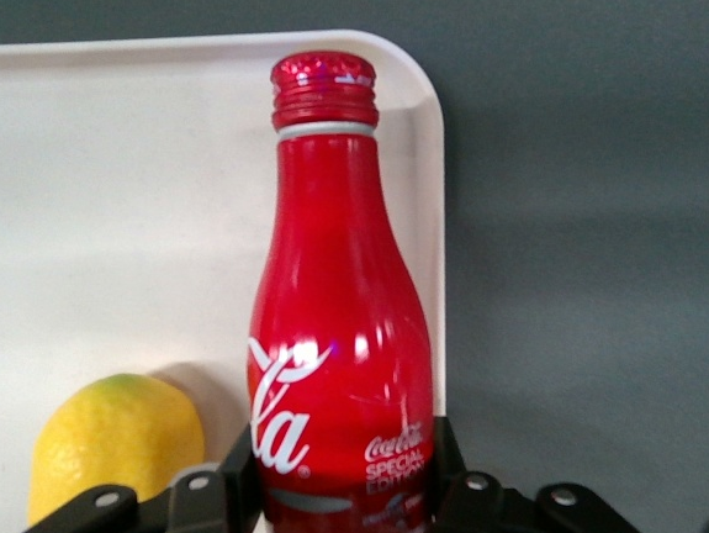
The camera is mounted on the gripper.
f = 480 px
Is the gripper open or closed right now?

Partly open, around the bottle

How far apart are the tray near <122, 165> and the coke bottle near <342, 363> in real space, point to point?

13.4 cm.

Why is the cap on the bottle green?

The bottle's cap isn't green; it's red.

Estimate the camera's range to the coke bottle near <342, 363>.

10.8 cm.

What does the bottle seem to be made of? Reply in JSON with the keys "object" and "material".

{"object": "bottle", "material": "metal, probably aluminium"}

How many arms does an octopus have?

An octopus has eight arms.

